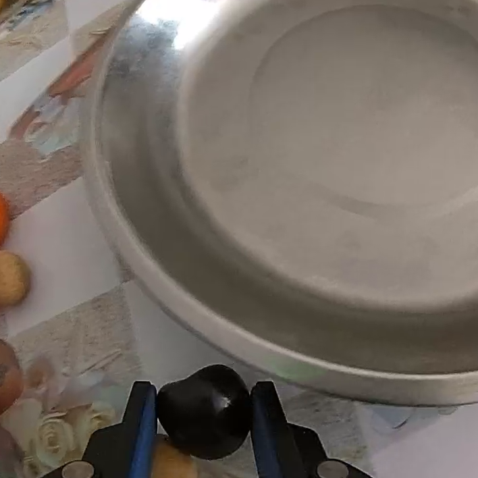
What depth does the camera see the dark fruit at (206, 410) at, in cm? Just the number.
10.9
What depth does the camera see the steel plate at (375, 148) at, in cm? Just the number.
13.7
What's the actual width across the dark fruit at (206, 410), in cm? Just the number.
2.6
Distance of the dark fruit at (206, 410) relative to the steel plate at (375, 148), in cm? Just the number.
10.9
